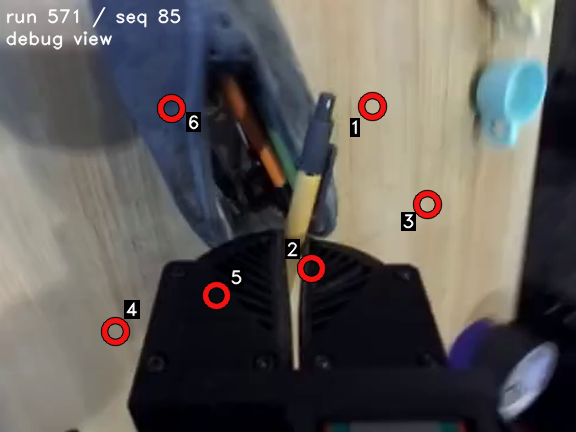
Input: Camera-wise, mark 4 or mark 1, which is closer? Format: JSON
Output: {"answer": "mark 4"}
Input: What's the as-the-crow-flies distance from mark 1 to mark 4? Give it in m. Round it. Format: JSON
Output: {"answer_m": 0.25}
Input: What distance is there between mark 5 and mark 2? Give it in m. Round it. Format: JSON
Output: {"answer_m": 0.04}
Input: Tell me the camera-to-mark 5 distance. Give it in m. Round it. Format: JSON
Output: {"answer_m": 0.14}
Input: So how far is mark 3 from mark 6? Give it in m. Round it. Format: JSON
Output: {"answer_m": 0.29}
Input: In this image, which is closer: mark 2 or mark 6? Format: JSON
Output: {"answer": "mark 2"}
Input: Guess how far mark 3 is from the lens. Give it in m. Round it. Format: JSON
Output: {"answer_m": 0.42}
